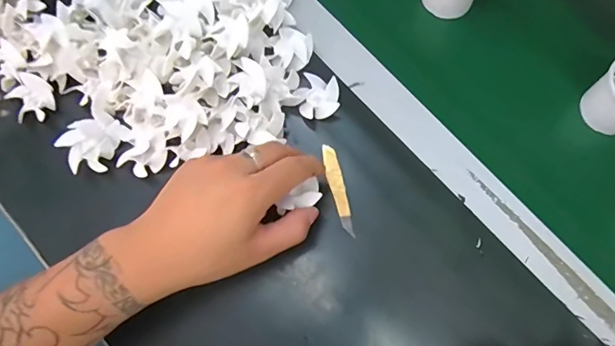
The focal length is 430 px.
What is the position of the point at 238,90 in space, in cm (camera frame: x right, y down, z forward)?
(-5.8, -7.0, 38.7)

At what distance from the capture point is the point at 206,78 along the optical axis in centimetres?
37.2

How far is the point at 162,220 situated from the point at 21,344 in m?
0.116

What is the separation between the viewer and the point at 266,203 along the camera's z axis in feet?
0.999

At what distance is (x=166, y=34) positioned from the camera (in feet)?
1.317

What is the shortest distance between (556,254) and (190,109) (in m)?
0.330

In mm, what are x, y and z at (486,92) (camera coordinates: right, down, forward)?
(180, -80, 423)

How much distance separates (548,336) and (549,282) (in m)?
0.045

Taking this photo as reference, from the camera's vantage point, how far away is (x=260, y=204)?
30.1 cm

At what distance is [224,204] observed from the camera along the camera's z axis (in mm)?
294

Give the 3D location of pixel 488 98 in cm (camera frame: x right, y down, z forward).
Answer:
(18.3, -7.4, 42.2)

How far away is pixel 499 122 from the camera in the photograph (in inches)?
16.52

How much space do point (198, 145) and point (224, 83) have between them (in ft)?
0.189

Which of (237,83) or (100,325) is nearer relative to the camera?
(100,325)

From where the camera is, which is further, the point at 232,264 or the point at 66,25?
the point at 66,25

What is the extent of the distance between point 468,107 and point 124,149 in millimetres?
324

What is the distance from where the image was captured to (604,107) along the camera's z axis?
1.214 feet

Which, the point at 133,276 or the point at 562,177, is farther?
the point at 562,177

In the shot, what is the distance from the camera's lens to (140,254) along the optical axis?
0.958 feet

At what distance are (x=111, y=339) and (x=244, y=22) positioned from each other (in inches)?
10.76

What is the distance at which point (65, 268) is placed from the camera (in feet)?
0.995
